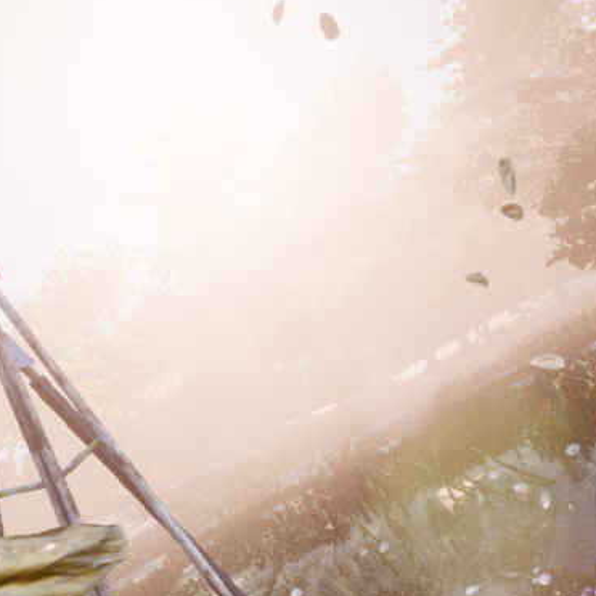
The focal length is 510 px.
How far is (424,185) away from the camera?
55783 millimetres

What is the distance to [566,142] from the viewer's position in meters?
31.5

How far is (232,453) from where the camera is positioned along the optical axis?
6514 centimetres

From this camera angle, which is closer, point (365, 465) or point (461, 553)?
point (461, 553)

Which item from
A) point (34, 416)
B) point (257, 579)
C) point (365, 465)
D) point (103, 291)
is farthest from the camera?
point (103, 291)

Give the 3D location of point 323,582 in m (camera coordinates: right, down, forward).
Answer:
(0.54, 5.64, 9.80)

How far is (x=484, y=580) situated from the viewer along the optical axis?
8103mm

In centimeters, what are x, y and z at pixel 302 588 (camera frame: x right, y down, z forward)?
(13, 580, 988)

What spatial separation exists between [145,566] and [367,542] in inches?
934

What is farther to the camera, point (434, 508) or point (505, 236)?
point (505, 236)

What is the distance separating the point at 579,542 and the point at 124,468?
617 centimetres

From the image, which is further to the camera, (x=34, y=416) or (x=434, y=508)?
(x=434, y=508)

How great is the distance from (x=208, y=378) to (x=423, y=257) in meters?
34.6

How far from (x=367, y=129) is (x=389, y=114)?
622 centimetres

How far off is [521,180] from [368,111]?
27.7m

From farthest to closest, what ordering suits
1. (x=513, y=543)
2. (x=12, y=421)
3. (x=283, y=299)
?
(x=12, y=421) → (x=283, y=299) → (x=513, y=543)

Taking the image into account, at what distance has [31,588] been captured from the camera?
31.6 inches

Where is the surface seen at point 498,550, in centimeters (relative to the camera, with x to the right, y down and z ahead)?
(362, 453, 859)

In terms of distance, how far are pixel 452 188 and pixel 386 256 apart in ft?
35.8

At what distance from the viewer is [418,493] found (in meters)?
11.7

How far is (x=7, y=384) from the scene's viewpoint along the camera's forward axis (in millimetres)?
4254

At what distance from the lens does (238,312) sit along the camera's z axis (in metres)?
60.6

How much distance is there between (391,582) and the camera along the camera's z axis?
982 cm
